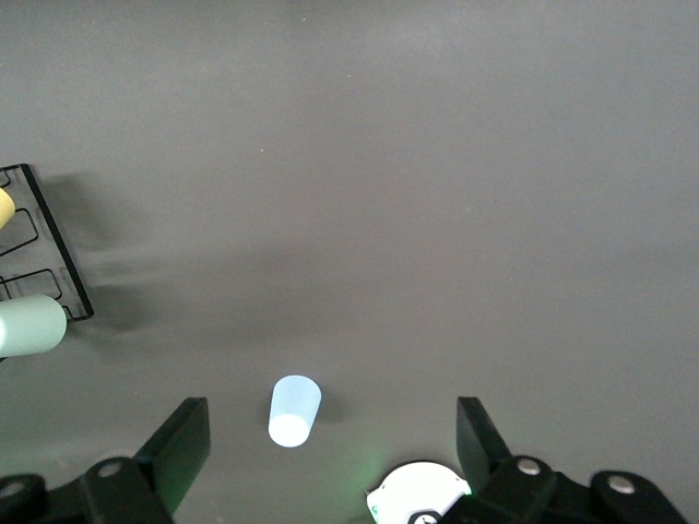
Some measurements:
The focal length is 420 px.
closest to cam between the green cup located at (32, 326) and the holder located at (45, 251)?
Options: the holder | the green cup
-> the green cup
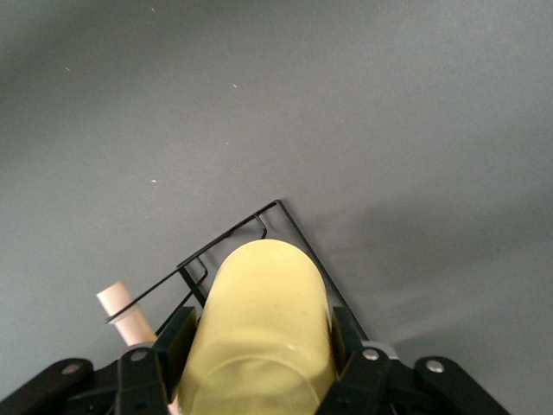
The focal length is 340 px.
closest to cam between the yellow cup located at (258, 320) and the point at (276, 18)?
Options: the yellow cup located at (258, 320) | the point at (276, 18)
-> the yellow cup located at (258, 320)
